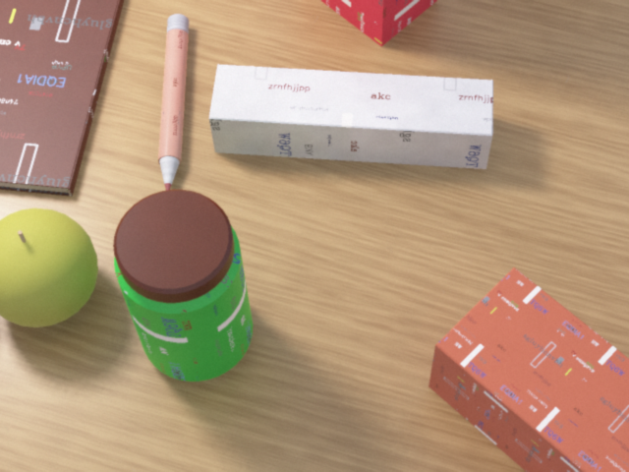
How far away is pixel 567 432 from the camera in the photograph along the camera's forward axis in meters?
0.622

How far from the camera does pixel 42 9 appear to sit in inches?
33.16

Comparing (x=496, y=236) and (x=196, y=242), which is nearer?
(x=196, y=242)

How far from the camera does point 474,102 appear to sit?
0.756 m

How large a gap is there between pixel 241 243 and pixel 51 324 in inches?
5.19

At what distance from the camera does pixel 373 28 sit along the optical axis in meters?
0.821

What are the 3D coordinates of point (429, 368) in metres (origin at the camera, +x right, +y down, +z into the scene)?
(0.071, 0.081, 0.710)

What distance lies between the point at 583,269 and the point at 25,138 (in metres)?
0.380

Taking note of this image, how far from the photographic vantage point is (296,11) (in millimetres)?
850

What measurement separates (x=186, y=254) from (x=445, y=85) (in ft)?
0.787

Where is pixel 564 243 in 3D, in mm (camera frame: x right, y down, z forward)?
(162, 5, 750)

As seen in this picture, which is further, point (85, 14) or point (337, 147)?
point (85, 14)

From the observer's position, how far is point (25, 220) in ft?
2.272

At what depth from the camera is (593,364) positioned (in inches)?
25.24

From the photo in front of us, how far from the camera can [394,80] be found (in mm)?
766

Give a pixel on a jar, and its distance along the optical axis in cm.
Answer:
(184, 284), 60.6 cm

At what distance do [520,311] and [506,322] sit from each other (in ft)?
0.035

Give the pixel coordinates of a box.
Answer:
[352,116]

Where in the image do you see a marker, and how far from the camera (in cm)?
(173, 97), 79.5 cm
